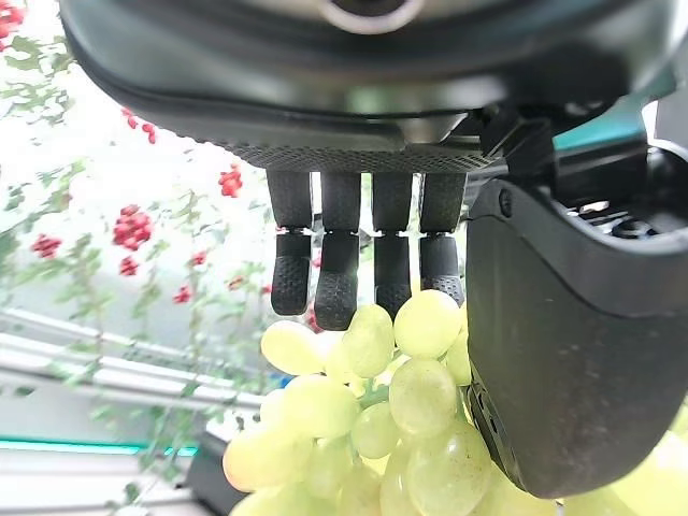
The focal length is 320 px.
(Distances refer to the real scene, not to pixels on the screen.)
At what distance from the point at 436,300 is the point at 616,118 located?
7.0 centimetres

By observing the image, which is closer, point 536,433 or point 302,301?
point 536,433

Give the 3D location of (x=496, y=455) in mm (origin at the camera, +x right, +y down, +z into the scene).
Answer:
(36, 50, 88)

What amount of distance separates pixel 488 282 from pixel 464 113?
0.034m

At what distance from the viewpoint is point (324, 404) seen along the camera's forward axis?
0.383ft

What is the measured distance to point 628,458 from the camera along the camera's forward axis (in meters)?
0.064

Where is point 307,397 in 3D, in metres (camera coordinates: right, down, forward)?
(-0.019, 0.046, 0.118)

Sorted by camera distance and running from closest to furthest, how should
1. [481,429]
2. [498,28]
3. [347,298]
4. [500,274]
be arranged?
[498,28] < [500,274] < [481,429] < [347,298]

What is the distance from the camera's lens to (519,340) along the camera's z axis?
64 millimetres

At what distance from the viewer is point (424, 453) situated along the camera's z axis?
94 mm

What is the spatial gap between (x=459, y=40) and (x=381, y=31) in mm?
11

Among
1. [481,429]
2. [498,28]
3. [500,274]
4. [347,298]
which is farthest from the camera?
[347,298]

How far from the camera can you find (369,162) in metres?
0.091

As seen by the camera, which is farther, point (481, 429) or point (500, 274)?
point (481, 429)

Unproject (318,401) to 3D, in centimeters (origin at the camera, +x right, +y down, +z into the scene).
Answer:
(-1.5, 4.7, 11.7)

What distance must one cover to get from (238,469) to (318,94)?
0.119 metres

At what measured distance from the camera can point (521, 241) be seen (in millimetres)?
58

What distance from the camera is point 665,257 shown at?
0.046m

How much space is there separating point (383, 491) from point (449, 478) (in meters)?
0.035

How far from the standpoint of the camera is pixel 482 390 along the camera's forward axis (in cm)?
8.3

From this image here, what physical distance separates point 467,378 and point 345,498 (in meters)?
0.066

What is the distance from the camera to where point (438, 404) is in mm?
94
